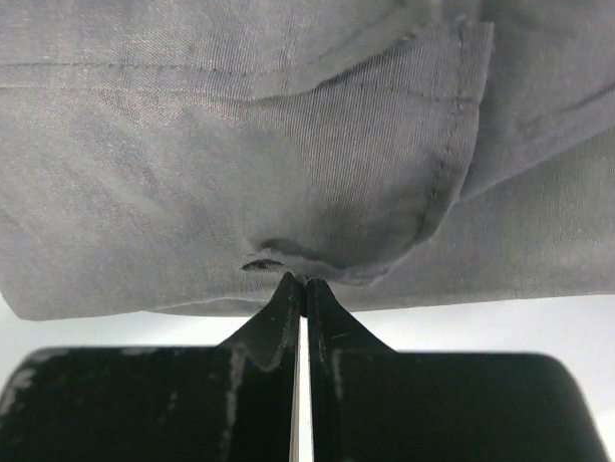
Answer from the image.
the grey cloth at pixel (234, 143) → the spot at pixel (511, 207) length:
0.11 m
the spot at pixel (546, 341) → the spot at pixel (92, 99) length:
0.24 m
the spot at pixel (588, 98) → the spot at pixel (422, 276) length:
0.09 m
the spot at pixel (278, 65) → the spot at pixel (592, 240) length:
0.14 m
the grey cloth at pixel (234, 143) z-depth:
0.14 m
